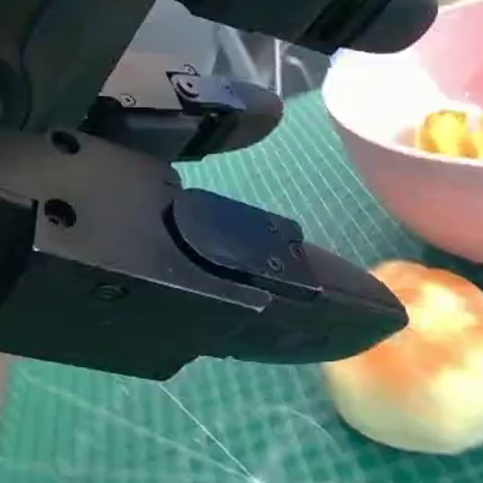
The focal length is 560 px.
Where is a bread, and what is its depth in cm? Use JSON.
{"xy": [430, 390], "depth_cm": 19.6}
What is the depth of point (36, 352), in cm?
7.3
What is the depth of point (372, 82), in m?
0.316
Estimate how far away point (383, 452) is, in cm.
21.7
